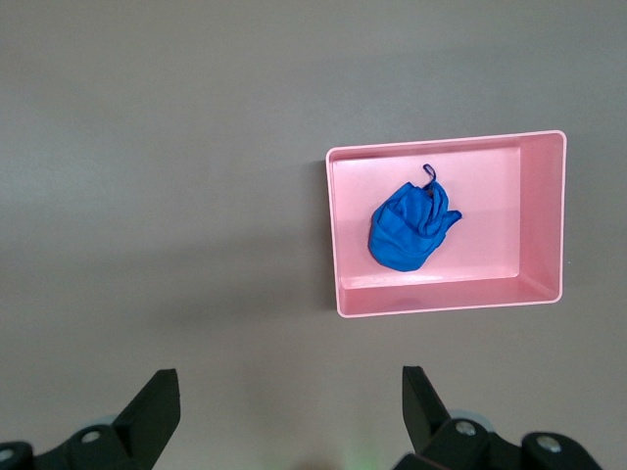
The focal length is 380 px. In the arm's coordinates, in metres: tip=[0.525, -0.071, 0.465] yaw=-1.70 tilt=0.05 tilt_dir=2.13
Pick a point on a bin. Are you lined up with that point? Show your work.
Bin: at (334, 235)
Going straight down, the gripper lands at: (318, 229)
Gap right in the picture ≈ 0.025 m
Gap up in the picture ≈ 0.003 m
Picture right, in the arm's axes = (cos(yaw), sin(yaw)) = (cos(-1.70), sin(-1.70)) = (-0.129, -0.992)
Picture up, in the arm's axes = (-sin(yaw), cos(yaw)) = (0.992, -0.129)
Move = gap right · picture right + gap up · picture up = 0.025 · (-0.129, -0.992) + 0.003 · (0.992, -0.129) = (0.000, -0.025) m
New position = tip + move = (0.525, -0.071) + (0.000, -0.025) = (0.525, -0.096) m
Distance to move = √(0.000² + (-0.025)²) = 0.025 m
Lined up (within 0.02 m)? 0.025 ≥ 0.02, so no
